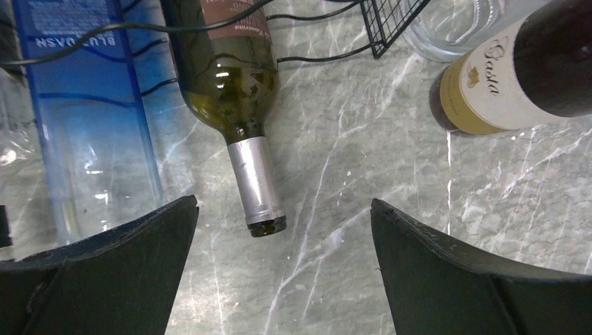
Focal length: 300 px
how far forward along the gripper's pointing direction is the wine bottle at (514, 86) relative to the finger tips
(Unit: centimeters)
8.3 centimetres.
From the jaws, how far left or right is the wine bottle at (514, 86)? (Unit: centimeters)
Right 14.7 centimetres.
